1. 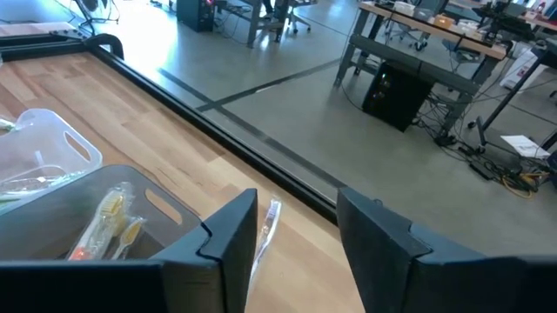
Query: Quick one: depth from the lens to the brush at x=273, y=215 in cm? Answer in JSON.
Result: {"result_cm": 39}
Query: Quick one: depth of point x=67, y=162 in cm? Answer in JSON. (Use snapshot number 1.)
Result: {"result_cm": 38}
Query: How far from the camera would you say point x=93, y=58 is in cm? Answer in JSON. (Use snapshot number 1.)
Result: {"result_cm": 63}
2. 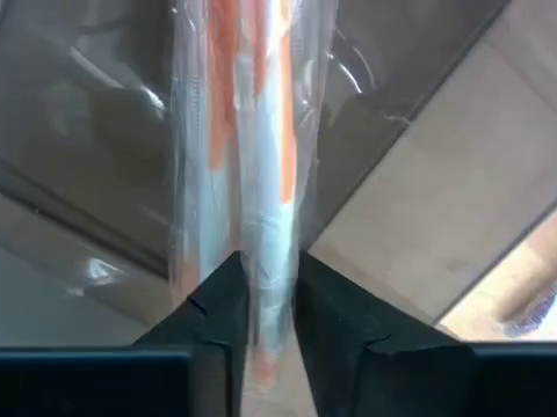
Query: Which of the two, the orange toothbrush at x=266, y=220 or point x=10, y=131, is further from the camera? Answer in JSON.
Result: {"result": "point x=10, y=131"}
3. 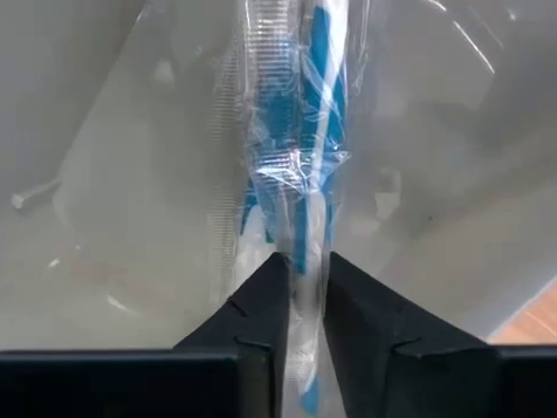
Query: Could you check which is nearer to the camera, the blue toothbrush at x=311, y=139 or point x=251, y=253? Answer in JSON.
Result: {"result": "blue toothbrush at x=311, y=139"}
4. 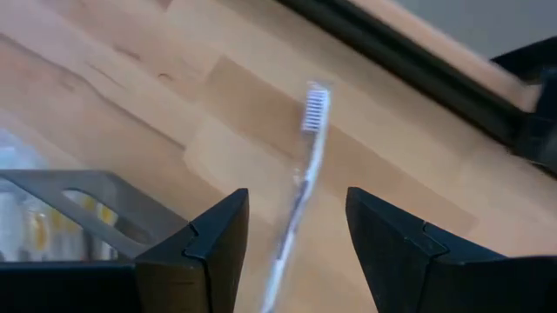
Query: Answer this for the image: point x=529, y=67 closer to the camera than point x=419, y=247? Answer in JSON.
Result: {"result": false}
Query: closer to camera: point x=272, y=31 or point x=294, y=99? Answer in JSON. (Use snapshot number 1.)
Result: {"result": "point x=294, y=99"}
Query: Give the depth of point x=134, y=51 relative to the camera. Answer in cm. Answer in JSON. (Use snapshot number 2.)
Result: {"result_cm": 11}
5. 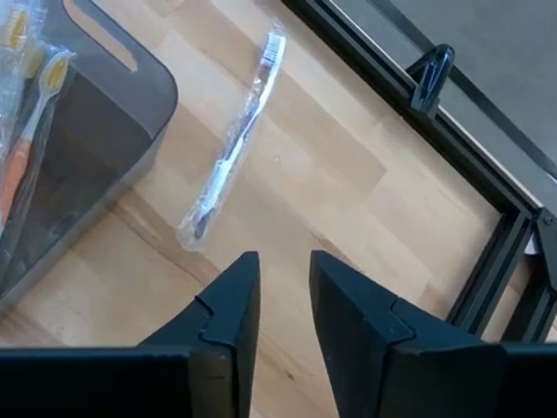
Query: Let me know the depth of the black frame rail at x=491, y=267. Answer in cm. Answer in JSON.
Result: {"result_cm": 33}
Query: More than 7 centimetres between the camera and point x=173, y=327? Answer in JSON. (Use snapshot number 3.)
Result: {"result": true}
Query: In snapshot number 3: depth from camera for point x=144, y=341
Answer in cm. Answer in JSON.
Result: {"result_cm": 16}
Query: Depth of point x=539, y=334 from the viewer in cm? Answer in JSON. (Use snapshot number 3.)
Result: {"result_cm": 16}
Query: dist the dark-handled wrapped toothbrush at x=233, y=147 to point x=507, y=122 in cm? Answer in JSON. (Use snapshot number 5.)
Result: {"result_cm": 168}
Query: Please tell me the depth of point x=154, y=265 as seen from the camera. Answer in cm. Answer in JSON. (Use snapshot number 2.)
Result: {"result_cm": 14}
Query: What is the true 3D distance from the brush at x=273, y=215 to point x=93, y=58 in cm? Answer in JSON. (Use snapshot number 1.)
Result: {"result_cm": 55}
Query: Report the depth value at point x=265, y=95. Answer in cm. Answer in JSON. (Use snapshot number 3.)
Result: {"result_cm": 9}
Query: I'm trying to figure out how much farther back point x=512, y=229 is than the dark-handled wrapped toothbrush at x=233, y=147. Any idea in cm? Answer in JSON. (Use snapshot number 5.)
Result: {"result_cm": 6}
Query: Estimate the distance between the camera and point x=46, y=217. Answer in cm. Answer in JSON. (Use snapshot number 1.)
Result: {"result_cm": 27}
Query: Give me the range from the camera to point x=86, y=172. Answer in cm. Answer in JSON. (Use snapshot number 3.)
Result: {"result_cm": 14}
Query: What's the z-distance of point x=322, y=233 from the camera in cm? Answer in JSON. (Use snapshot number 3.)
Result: {"result_cm": 9}
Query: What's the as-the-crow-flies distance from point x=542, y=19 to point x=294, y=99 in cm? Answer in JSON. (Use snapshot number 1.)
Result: {"result_cm": 214}
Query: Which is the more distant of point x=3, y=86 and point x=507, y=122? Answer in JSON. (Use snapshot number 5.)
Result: {"result": "point x=507, y=122"}
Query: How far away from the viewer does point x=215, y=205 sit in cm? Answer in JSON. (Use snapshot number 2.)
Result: {"result_cm": 11}
